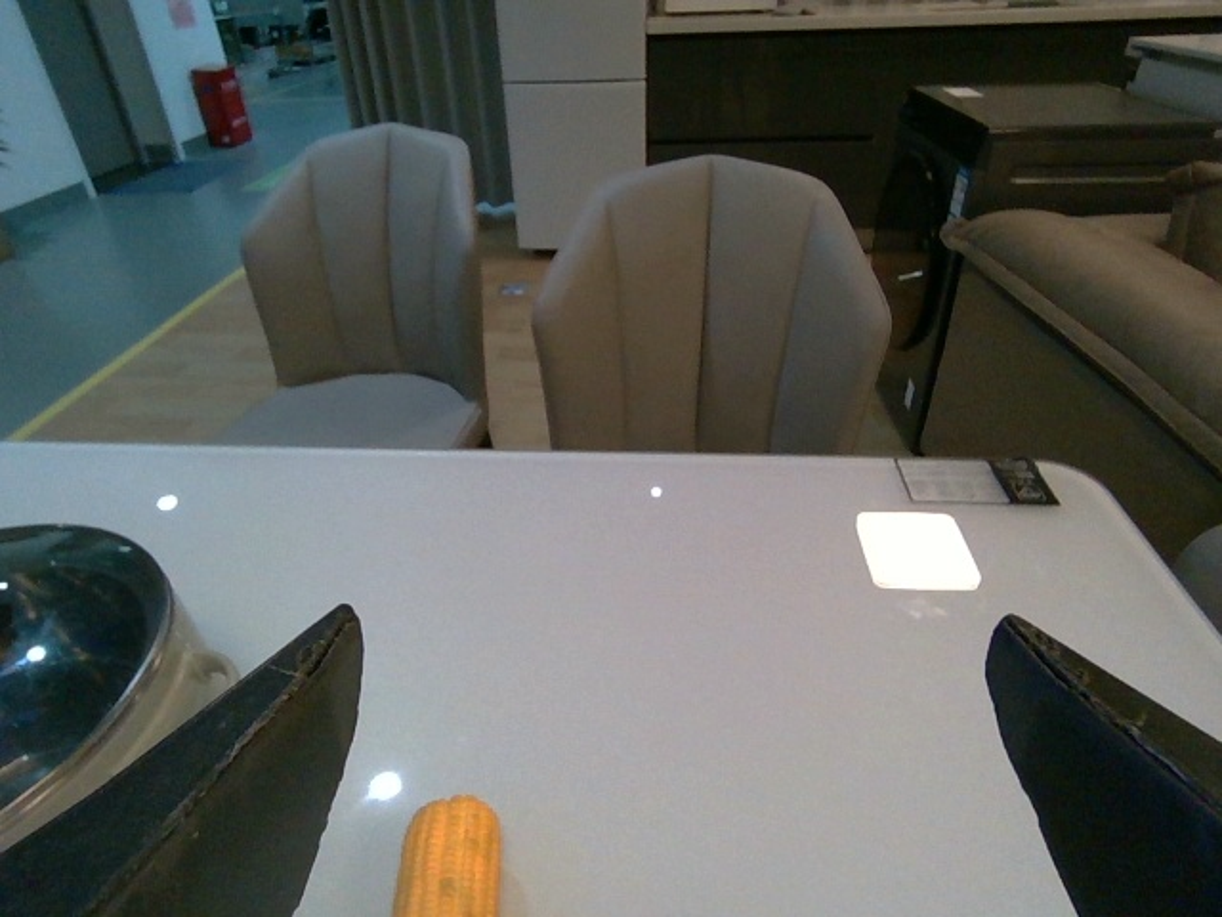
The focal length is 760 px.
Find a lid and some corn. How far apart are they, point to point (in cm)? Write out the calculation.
Lid: at (86, 606), depth ≈ 45.1 cm
Corn: at (451, 845), depth ≈ 37.8 cm
Gap across the image ≈ 25.7 cm
Depth gap = 45.1 − 37.8 = 7.3 cm
Straight-line distance = √(gap across the image² + depth gap²) = √(25.7² + 7.3²) = 26.7 cm
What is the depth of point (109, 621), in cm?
44.8
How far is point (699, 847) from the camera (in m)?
0.440
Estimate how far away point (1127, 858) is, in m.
0.076
